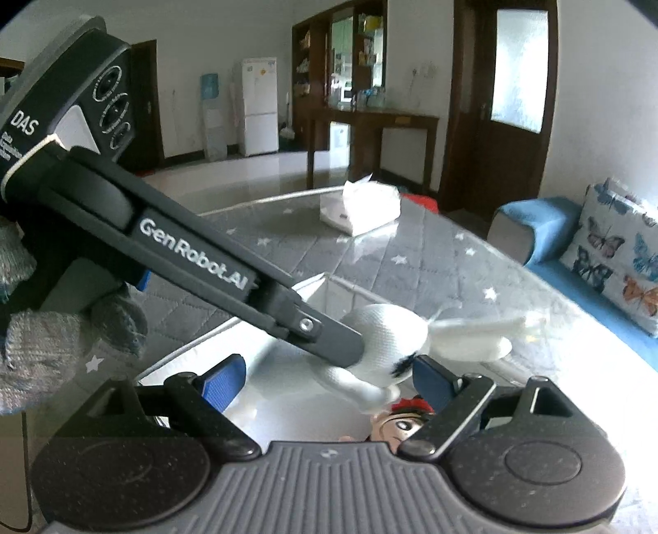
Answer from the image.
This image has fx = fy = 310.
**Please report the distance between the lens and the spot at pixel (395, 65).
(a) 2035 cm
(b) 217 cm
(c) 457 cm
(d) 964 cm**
b

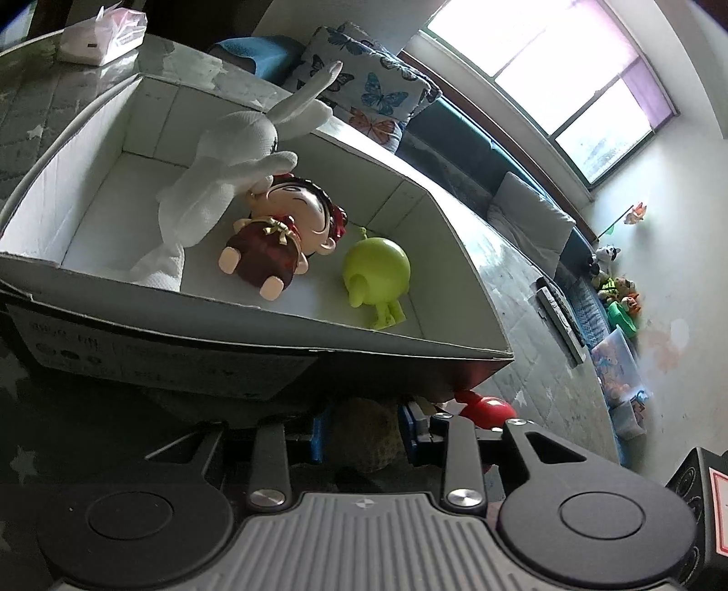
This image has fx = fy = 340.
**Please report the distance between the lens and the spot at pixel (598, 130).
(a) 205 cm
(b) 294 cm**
a

